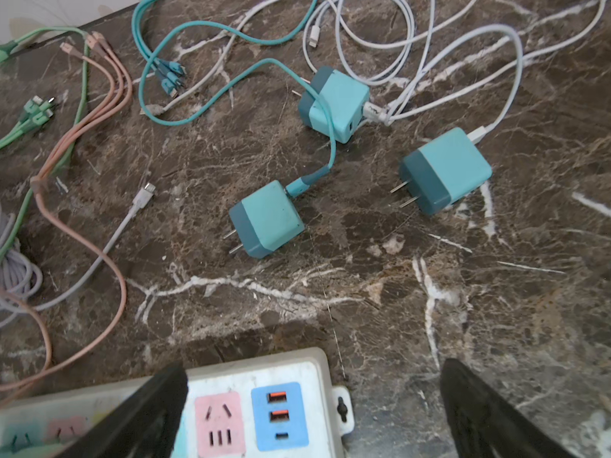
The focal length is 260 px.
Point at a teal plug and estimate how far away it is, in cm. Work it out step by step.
Pixel: (267, 222)
Edges: (238, 235), (293, 205)
Size in the image = √((293 − 238)² + (235 − 205)²) = 63 px
Actual size ≈ 4.7 cm
Depth = focal length × actual size ÷ size in the image = 260 × 4.7 ÷ 63 = 19.4 cm
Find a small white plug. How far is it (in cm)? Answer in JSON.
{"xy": [315, 27], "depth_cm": 24.1}
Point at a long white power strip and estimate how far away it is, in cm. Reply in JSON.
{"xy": [264, 407], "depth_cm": 16.4}
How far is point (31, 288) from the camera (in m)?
0.258
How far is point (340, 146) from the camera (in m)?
0.219
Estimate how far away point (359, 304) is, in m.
0.193
